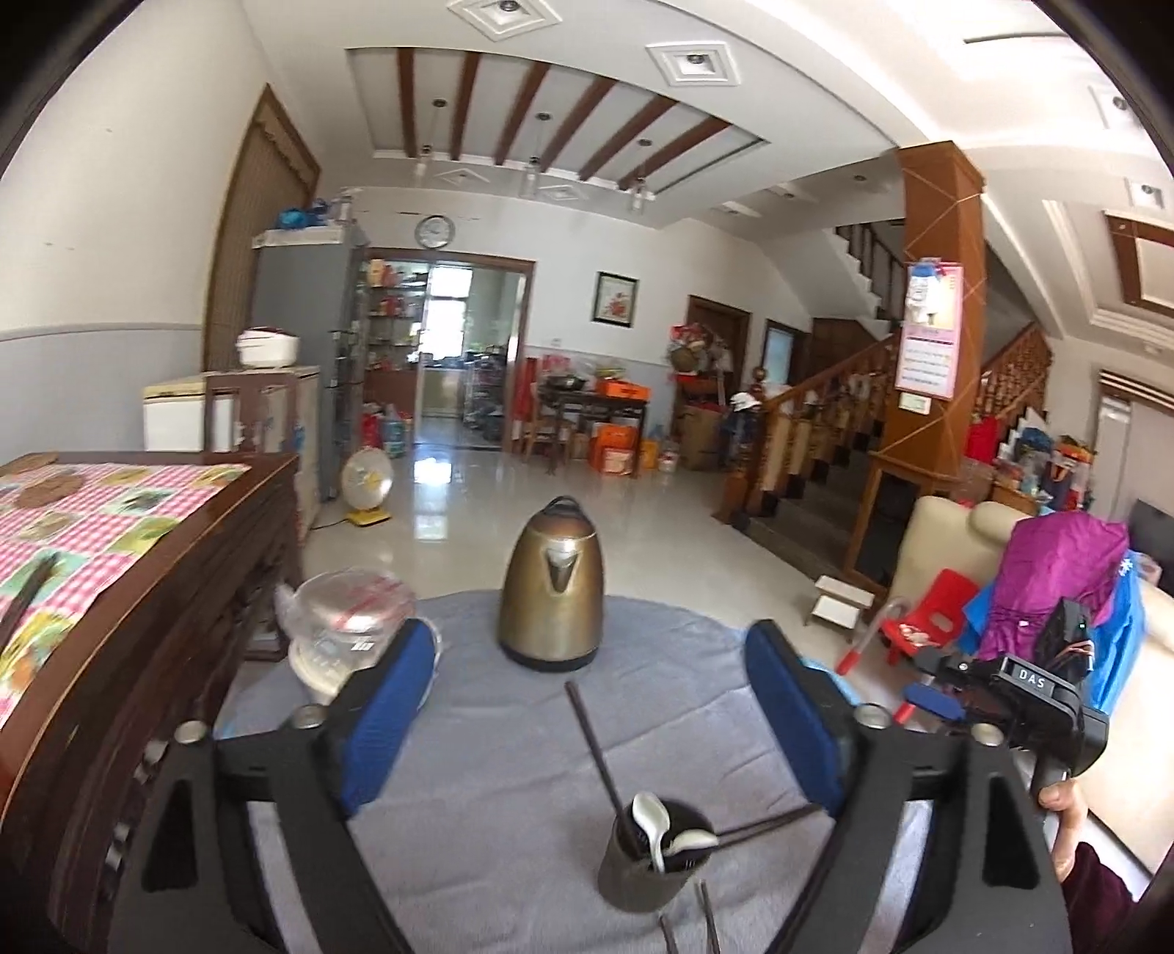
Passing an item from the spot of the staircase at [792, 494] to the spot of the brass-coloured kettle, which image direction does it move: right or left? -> left
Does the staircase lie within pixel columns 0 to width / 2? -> no
